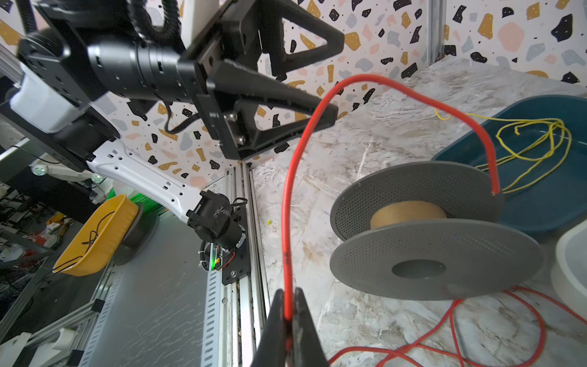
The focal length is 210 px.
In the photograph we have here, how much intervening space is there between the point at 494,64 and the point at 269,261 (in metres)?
0.734

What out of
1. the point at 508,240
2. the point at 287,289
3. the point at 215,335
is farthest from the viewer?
the point at 215,335

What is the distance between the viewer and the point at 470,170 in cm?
20.6

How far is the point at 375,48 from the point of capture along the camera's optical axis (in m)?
0.640

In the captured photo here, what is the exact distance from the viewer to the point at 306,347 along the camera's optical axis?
6.3 cm

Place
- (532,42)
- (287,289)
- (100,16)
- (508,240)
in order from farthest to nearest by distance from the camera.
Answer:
(532,42) → (508,240) → (100,16) → (287,289)

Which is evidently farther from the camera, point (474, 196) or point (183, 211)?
point (183, 211)

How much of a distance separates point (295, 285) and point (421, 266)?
0.225 metres

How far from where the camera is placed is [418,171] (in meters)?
0.216

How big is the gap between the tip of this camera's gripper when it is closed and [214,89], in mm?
113

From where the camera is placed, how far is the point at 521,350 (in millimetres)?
234

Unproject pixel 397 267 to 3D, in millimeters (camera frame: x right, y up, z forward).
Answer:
(133, -98, 251)

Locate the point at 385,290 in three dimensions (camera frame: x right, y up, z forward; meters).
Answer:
(0.136, -0.142, 0.287)

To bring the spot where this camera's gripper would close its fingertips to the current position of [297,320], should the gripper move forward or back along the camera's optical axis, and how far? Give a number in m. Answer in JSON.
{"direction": "back", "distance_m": 0.021}

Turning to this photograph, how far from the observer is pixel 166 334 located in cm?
44.7

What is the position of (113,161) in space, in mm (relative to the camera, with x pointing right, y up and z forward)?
(-320, 35, 378)

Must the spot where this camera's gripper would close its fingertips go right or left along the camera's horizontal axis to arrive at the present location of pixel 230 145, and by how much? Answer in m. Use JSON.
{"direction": "left", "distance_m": 0.042}

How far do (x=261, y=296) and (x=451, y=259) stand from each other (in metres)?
0.330

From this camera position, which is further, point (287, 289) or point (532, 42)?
point (532, 42)

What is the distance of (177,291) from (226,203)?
25.4 centimetres

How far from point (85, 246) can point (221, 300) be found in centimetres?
52.5

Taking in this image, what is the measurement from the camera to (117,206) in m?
0.709

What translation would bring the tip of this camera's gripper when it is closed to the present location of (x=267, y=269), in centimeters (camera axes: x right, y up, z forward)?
(-4.5, -12.6, 34.8)

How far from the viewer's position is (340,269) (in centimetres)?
26.0

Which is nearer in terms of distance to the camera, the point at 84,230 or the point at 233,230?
the point at 233,230

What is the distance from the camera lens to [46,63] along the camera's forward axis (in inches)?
6.66

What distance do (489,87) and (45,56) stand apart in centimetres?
75.0
